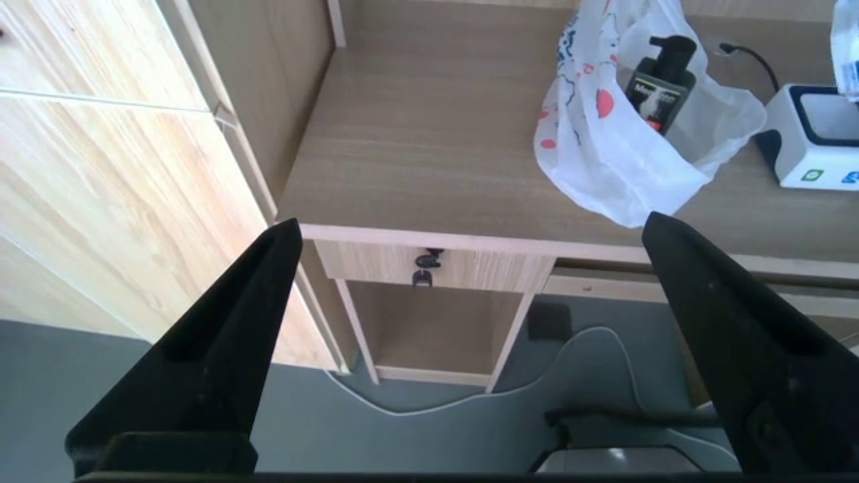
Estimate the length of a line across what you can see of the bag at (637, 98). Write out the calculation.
Actual size ≈ 20.1 cm
Edge pixels: (551, 179), (699, 41)
Apparent size = √((699 - 551)² + (179 - 41)²) = 202 px
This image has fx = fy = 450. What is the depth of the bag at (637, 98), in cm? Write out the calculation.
Distance from the camera = focal length × actual size / apparent size = 450 × 20.1 / 202 = 44.8 cm
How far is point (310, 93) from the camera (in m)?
0.606
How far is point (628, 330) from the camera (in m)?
1.164
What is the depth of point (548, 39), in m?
0.676
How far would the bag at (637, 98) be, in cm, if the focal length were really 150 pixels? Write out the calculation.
Distance from the camera = focal length × actual size / apparent size = 150 × 20.1 / 202 = 14.9 cm
